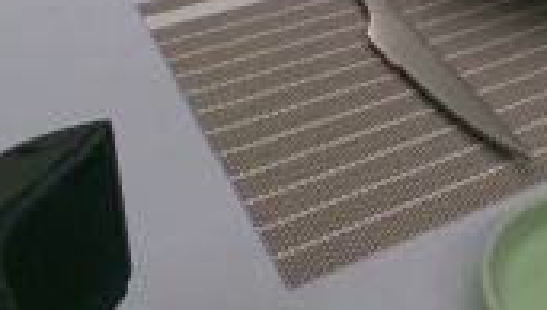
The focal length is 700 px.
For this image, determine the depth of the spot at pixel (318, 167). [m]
0.247 m.
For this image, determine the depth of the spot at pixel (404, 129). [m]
0.256 m.
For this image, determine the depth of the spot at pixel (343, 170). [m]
0.245 m.
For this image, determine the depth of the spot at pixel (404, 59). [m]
0.281 m.
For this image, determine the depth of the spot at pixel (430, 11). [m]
0.310 m.
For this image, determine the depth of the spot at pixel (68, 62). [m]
0.303 m.
